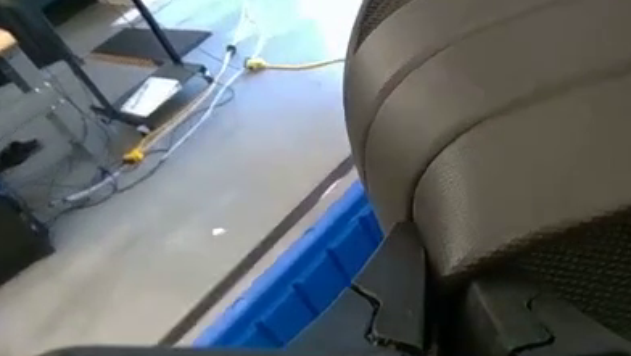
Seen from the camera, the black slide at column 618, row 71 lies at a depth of 0.1 meters.
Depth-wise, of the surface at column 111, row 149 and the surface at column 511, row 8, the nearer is the surface at column 511, row 8.
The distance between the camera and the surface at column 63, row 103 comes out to 2.8 meters.
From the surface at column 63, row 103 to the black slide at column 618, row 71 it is 3.0 meters.
